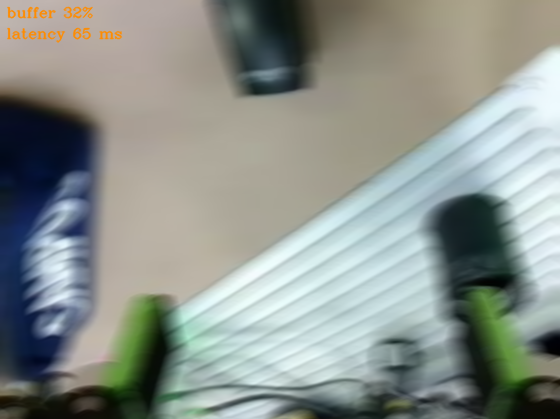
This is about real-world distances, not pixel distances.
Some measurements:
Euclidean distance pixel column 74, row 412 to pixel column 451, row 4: 214 millimeters.
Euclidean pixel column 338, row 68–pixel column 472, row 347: 156 millimeters.
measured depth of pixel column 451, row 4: 213 millimeters.
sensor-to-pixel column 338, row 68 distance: 240 millimeters.
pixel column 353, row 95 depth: 250 millimeters.
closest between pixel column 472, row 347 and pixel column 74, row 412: Pixel column 74, row 412.
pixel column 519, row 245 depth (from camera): 526 millimeters.
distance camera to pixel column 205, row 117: 263 millimeters.
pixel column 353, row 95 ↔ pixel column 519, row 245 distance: 368 millimeters.
